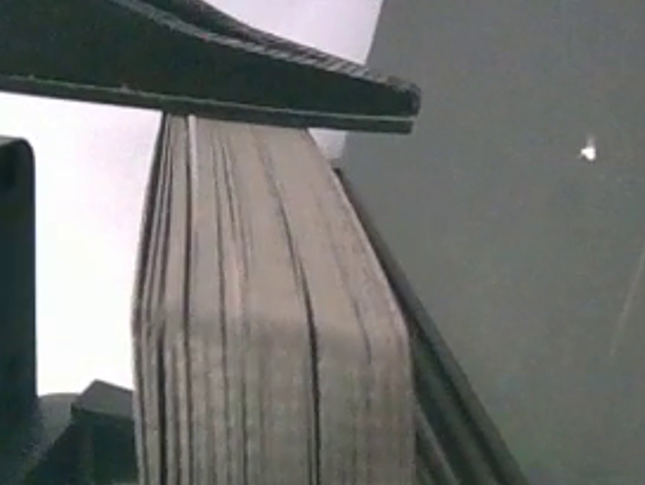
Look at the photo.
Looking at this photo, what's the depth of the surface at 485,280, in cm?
The depth is 36.8 centimetres.
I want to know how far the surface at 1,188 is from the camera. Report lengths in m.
The depth is 0.159 metres.
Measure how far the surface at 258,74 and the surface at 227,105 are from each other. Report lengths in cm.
Around 0.6 centimetres.
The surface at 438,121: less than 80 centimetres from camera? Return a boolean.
True
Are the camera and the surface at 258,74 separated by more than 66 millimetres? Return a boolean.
True
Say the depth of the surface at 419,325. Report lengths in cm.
I'd estimate 42.5 centimetres.
